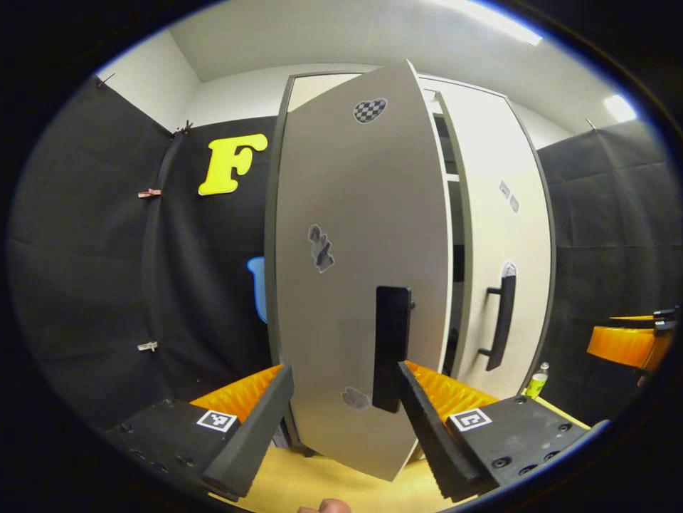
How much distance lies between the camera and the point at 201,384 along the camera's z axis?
29.61 inches

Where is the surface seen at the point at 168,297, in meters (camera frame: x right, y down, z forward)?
(-0.738, 0.193, 0.747)

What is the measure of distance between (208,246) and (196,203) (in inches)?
8.83

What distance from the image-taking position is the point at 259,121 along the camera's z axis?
888 millimetres

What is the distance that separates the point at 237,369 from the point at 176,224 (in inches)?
30.35

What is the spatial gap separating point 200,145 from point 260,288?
84.6 cm

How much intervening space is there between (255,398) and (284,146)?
1.434 ft

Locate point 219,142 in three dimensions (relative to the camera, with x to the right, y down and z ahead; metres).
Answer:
(-0.586, -0.620, 0.849)

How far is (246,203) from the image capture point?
867 millimetres

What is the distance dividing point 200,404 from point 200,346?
0.975 m

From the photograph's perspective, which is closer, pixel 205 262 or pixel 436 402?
pixel 436 402

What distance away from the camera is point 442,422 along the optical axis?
6.6cm

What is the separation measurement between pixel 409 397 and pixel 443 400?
0.085 feet

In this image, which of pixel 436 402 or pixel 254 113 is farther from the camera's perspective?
pixel 254 113

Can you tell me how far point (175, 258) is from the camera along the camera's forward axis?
0.777 m

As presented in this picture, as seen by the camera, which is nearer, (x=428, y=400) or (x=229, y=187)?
(x=428, y=400)

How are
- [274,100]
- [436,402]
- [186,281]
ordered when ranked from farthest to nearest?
[274,100]
[186,281]
[436,402]

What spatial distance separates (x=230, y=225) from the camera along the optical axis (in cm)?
85.5

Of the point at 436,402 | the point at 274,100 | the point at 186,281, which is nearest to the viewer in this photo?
the point at 436,402

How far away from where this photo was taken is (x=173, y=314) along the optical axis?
2.462ft

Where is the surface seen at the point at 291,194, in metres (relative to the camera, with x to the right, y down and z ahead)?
(-0.084, -0.118, 0.361)

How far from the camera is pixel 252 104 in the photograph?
91.2 cm

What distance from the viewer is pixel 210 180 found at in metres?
0.834
